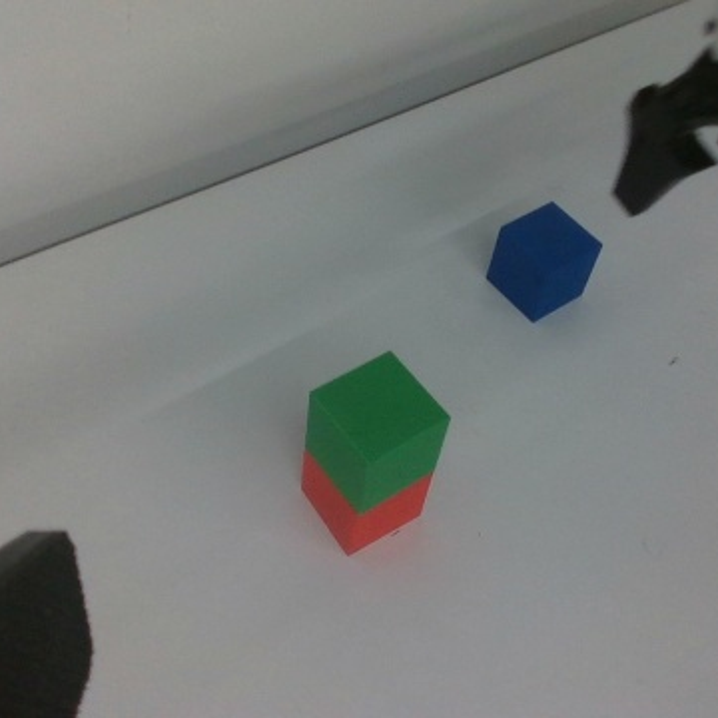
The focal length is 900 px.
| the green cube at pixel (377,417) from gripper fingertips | 12.2 inches |
